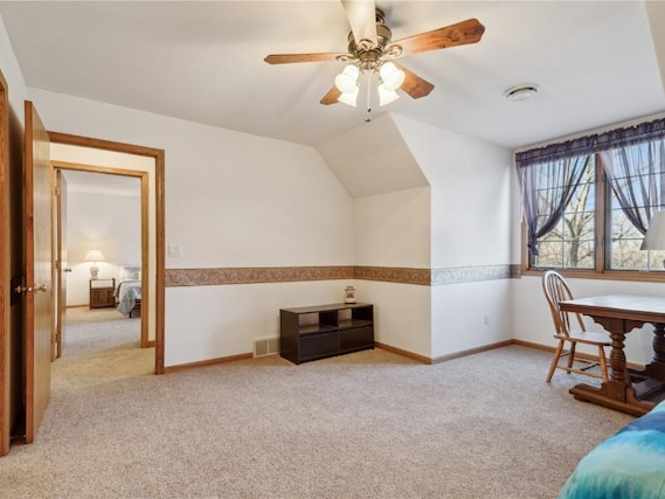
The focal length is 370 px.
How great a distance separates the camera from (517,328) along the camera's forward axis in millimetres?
4381

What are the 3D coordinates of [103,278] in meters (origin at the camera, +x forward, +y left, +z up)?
(7.23, 4.56, -0.58)

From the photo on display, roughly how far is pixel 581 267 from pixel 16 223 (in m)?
4.89

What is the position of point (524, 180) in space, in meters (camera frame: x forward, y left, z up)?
(4.27, -2.17, 0.78)

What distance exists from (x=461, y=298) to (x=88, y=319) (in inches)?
222

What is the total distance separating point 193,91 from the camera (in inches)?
109

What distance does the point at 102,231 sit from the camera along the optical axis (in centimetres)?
726

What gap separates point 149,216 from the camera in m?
4.19

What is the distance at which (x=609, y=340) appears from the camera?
9.36 ft

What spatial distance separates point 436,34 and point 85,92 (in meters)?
2.60

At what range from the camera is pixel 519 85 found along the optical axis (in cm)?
271

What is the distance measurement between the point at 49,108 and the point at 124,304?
3.89 m

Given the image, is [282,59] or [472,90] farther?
[472,90]

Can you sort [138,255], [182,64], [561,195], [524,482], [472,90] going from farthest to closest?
[138,255], [561,195], [472,90], [182,64], [524,482]

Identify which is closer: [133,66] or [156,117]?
[133,66]

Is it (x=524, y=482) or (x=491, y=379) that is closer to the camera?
(x=524, y=482)

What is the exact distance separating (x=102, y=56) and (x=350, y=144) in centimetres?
229

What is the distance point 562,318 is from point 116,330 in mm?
5300

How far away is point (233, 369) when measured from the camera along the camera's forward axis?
3.39m

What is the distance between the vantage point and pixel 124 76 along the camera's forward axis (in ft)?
8.28

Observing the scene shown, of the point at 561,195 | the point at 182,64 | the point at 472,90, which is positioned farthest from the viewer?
the point at 561,195

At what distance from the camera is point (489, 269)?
4189 millimetres

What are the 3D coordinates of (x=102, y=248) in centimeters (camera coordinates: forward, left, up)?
(727, 462, 2)
